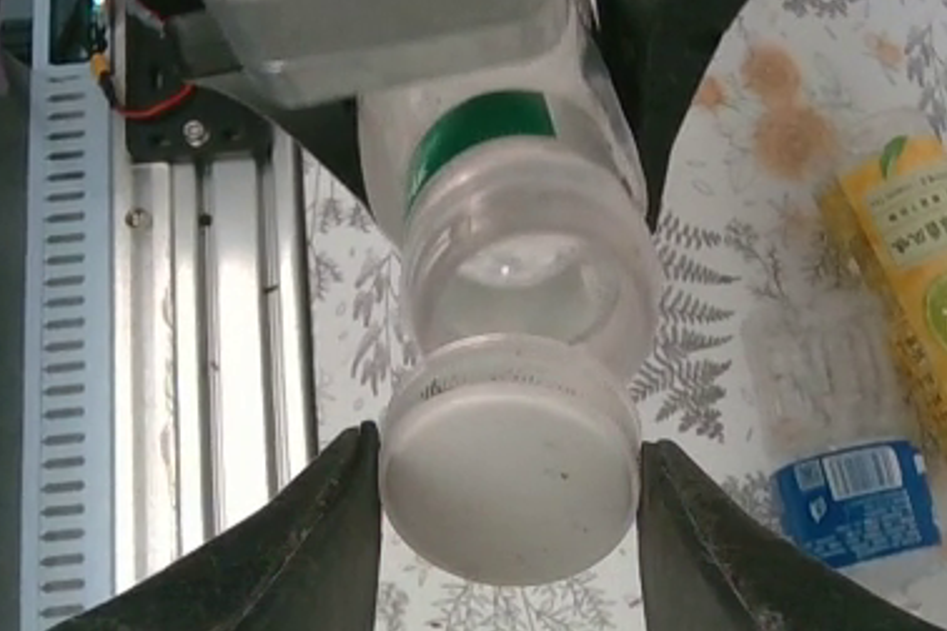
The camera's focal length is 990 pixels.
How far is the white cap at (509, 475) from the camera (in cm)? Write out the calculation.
Real span ≈ 3.8 cm
Endpoints: (509, 336), (509, 584)
Apparent span = 584 - 336 = 248 px
Depth = focal length × real span / apparent span = 990 × 3.8 / 248 = 15.2 cm
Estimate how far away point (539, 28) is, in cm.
12.1
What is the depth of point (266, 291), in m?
0.479
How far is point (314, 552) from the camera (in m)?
0.097
